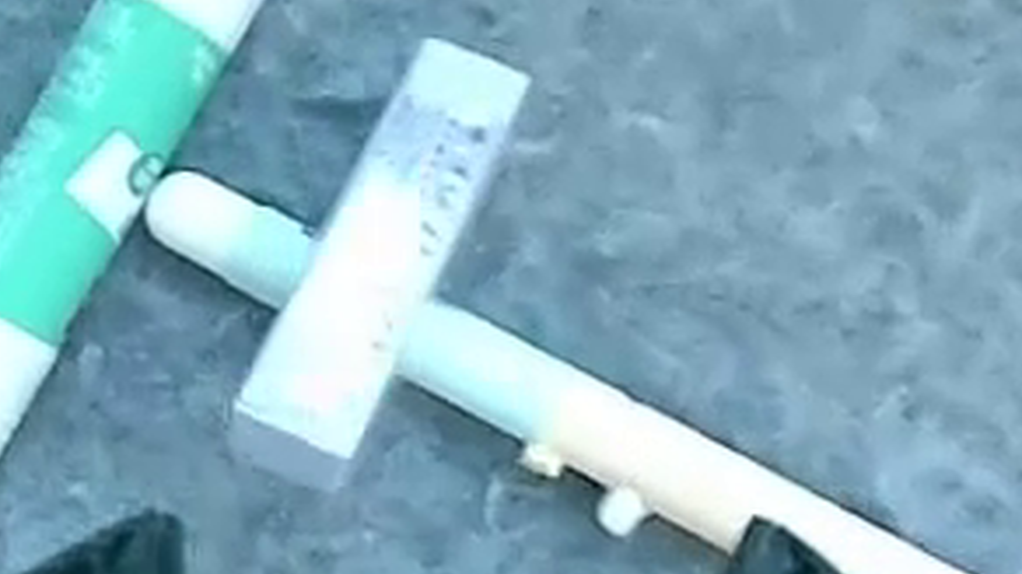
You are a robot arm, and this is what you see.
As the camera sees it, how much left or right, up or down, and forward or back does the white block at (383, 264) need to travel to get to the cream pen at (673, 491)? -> Right: 3.8 cm; down: 2.9 cm; forward: 1.2 cm
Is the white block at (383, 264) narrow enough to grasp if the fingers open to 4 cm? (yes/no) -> Yes
